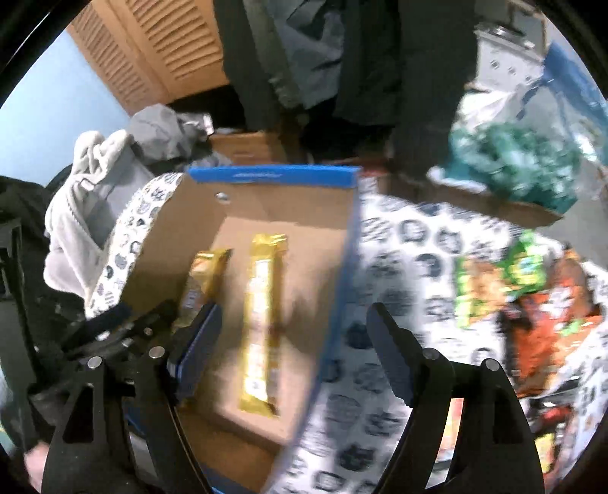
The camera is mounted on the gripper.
What's farther from the viewpoint: the point at (x=482, y=195) or the point at (x=276, y=168)?
[1] the point at (x=482, y=195) [2] the point at (x=276, y=168)
1
Could you work out the distance between the point at (x=302, y=212) and the point at (x=372, y=249)?
[1] 44 millimetres [2] 95 millimetres [3] 10 millimetres [4] 21 millimetres
2
Figure out whether the point at (x=398, y=305) or the point at (x=372, y=249) is nearer the camera.
[1] the point at (x=372, y=249) [2] the point at (x=398, y=305)
2
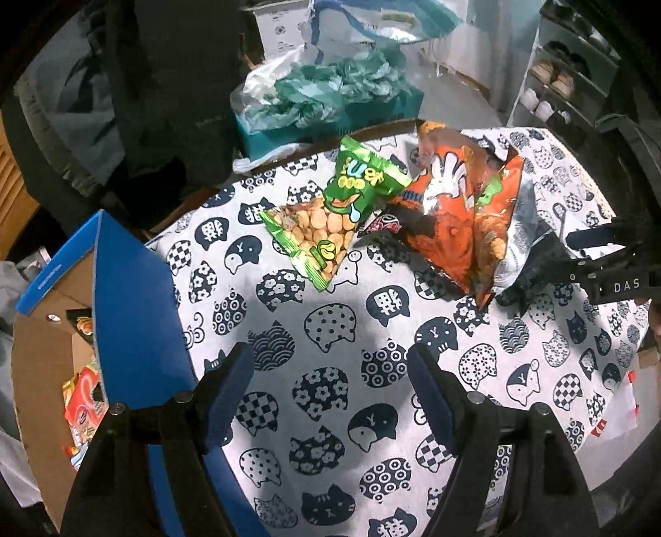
What's farther from the viewpoint: the point at (x=162, y=390) or the point at (x=208, y=173)?
[1] the point at (x=162, y=390) [2] the point at (x=208, y=173)
2
Could you work out the distance between the point at (x=363, y=351) and the point at (x=162, y=390)?
[1] 96 millimetres [2] 236 millimetres [3] 151 millimetres
3
Figure out whether the point at (x=262, y=127) or the point at (x=363, y=351) is nearer the camera.
[1] the point at (x=363, y=351) [2] the point at (x=262, y=127)
1
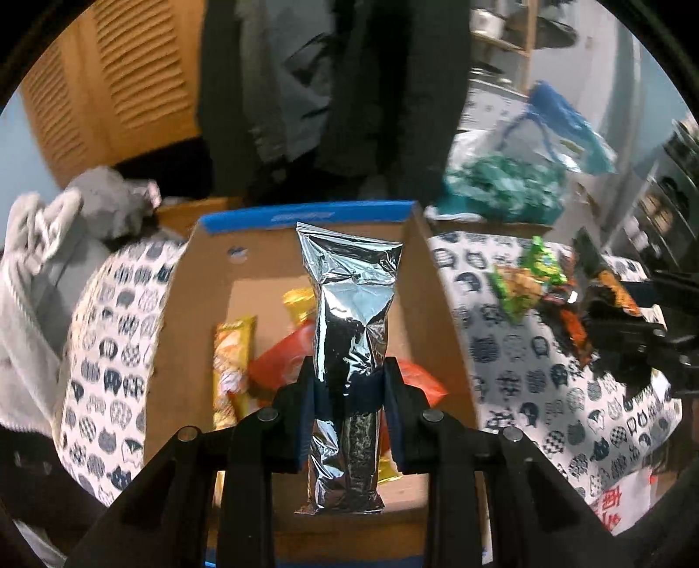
What's farther from the viewpoint: the point at (x=244, y=186) or the point at (x=500, y=190)?
[1] the point at (x=244, y=186) [2] the point at (x=500, y=190)
1
Could you work out the distance between the point at (x=178, y=359) and the point at (x=492, y=323)?
[1] 1200 millimetres [2] 329 millimetres [3] 628 millimetres [4] 2294 millimetres
2
Figure out whether the point at (x=507, y=145) or the point at (x=492, y=323) is nearer the camera.
[1] the point at (x=507, y=145) [2] the point at (x=492, y=323)
2
